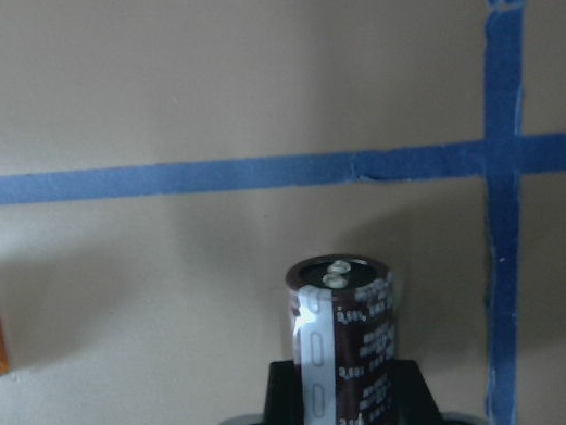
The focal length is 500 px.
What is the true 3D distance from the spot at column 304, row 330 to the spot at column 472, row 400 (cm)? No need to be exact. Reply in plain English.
In the real scene, the spot at column 304, row 330 and the spot at column 472, row 400 are separated by 7 centimeters, point to point.
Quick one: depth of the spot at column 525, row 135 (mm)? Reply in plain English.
Measured from the camera, the spot at column 525, row 135 is 138 millimeters away.
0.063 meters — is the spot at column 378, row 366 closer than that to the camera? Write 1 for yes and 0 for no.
0
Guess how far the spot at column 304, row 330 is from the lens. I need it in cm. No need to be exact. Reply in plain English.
Seen from the camera, the spot at column 304, row 330 lies at a depth of 13 centimeters.
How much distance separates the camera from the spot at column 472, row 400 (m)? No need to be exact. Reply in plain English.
From the viewpoint of this photo, the spot at column 472, row 400 is 0.16 meters away.
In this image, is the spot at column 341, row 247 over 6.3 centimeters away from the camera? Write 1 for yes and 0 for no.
1
